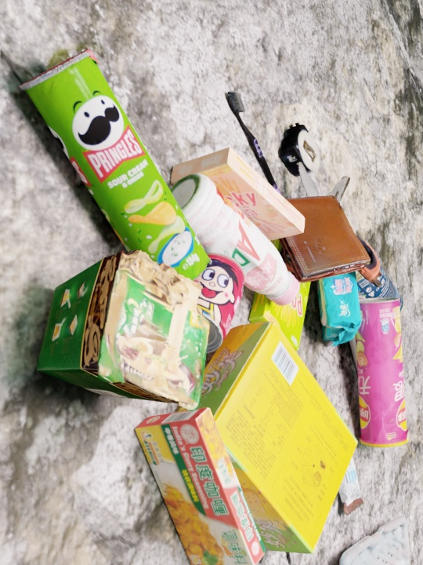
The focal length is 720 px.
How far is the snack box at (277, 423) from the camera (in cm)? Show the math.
Opposite edges: (229, 332), (322, 531)
Actual size across the view ≈ 24.1 cm
Size in pixels = √((322 - 229)² + (531 - 332)²) = 220 px
Depth = focal length · actual size / size in pixels = 720 · 24.1 / 220 = 78.9 cm
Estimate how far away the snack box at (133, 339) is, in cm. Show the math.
Opposite edges: (49, 309), (207, 337)
Actual size across the view ≈ 13.8 cm
Size in pixels = √((207 - 49)² + (337 - 309)²) = 160 px
Depth = focal length · actual size / size in pixels = 720 · 13.8 / 160 = 62.1 cm
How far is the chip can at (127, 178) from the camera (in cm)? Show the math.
Opposite edges: (64, 60), (190, 278)
Actual size across the view ≈ 24.2 cm
Size in pixels = √((190 - 64)² + (278 - 60)²) = 252 px
Depth = focal length · actual size / size in pixels = 720 · 24.2 / 252 = 69.1 cm
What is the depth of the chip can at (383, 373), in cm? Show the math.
Opposite edges: (374, 302), (383, 447)
Actual size across the view ≈ 21.2 cm
Size in pixels = √((383 - 374)² + (447 - 302)²) = 145 px
Depth = focal length · actual size / size in pixels = 720 · 21.2 / 145 = 105.3 cm
